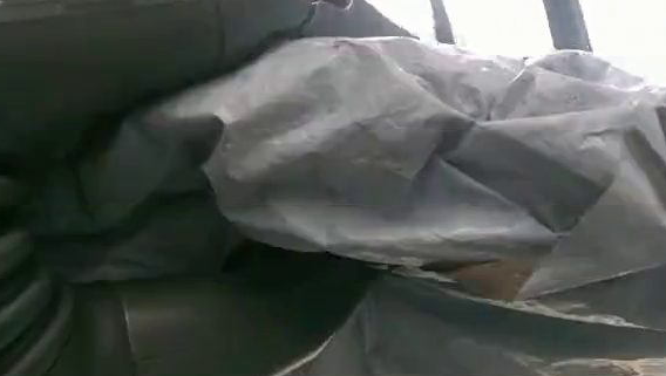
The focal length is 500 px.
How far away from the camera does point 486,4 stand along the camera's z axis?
7.184 feet

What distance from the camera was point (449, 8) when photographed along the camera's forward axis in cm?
224.2

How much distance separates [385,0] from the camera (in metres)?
2.31

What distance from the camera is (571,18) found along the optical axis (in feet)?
6.66

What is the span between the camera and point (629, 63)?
6.720ft
